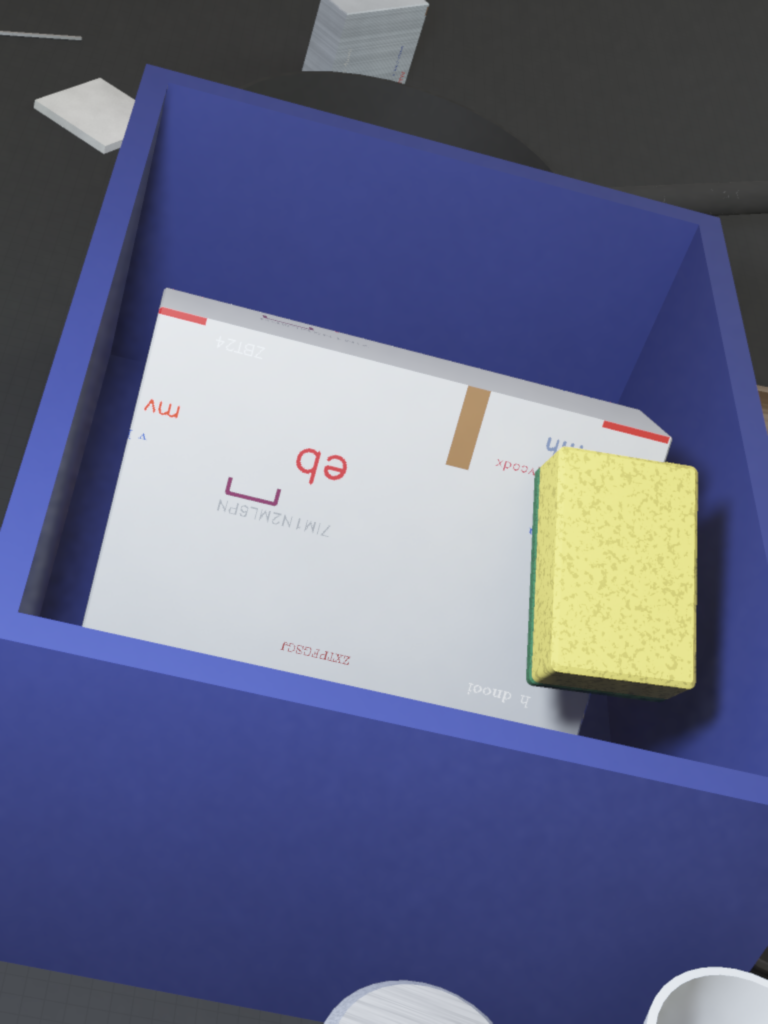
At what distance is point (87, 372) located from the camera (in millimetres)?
675

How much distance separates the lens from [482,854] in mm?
607

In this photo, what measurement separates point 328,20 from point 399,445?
61.2cm

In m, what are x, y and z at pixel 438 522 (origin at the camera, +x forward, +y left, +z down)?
(0.703, -0.022, 0.004)

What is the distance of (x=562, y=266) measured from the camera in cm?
90.3

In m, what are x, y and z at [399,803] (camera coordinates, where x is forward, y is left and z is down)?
(0.591, -0.005, 0.099)

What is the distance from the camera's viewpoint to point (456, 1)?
1435mm

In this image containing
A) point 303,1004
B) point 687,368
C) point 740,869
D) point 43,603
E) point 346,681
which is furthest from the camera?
point 687,368

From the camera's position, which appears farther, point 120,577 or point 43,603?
point 43,603

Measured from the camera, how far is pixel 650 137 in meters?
1.343

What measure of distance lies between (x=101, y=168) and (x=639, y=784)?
652 millimetres

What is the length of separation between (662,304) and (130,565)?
1.169 ft

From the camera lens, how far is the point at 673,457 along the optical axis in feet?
2.746

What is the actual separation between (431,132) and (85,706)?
0.722 meters

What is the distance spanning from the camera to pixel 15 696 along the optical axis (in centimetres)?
56.4

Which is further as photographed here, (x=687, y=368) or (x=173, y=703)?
(x=687, y=368)

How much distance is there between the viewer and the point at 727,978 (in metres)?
0.609
